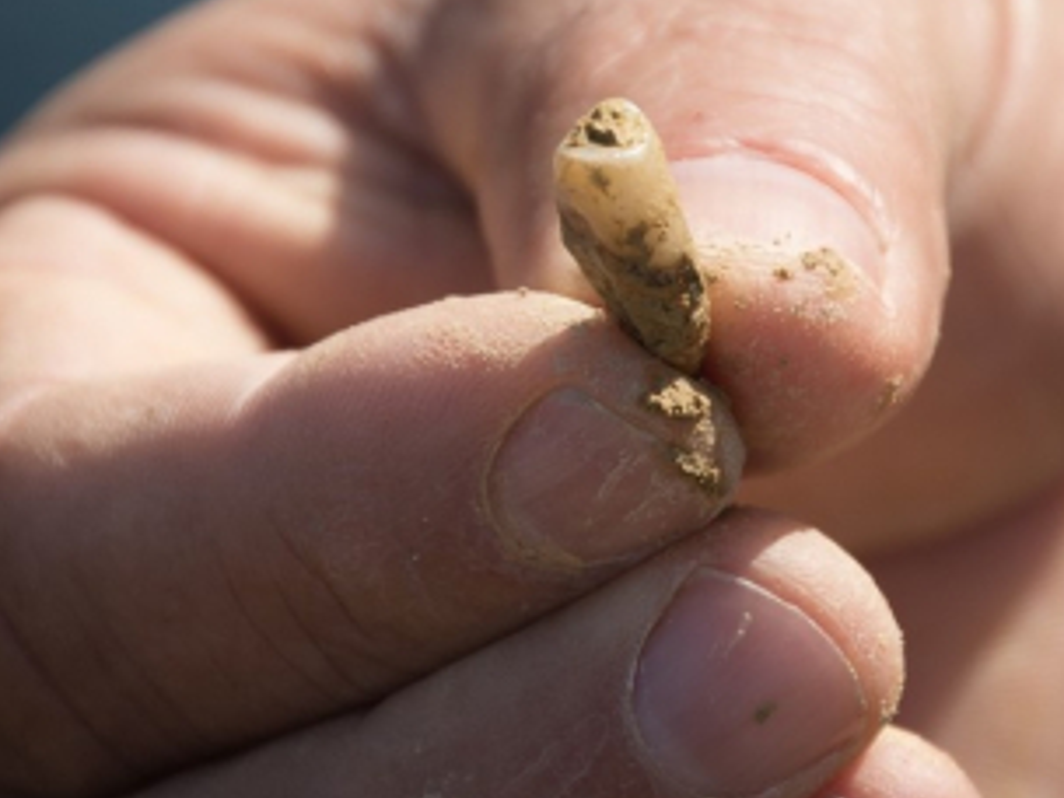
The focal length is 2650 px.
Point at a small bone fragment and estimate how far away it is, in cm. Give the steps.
Pixel: (631, 232)
Edges: (589, 113), (687, 372)
Apparent size = √((687 − 589)² + (372 − 113)²) = 277 px
Physical size ≈ 1.4 cm
Distance from the camera = focal length × physical size / apparent size = 2650 × 1.4 / 277 = 13.4 cm
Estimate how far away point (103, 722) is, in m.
0.16
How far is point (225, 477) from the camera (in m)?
0.15
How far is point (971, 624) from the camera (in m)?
0.20
